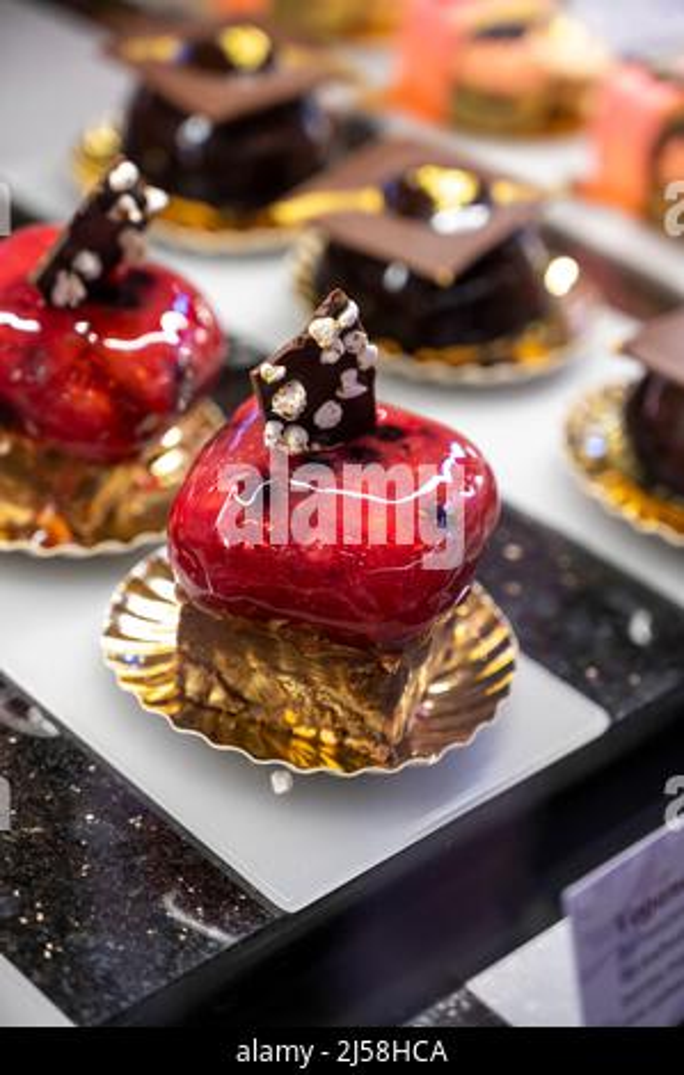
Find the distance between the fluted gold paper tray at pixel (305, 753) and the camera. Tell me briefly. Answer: Roughly 535 mm.
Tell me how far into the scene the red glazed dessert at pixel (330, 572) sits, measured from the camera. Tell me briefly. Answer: 519 mm or so.
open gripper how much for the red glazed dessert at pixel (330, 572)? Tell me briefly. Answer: Roughly 59 mm.
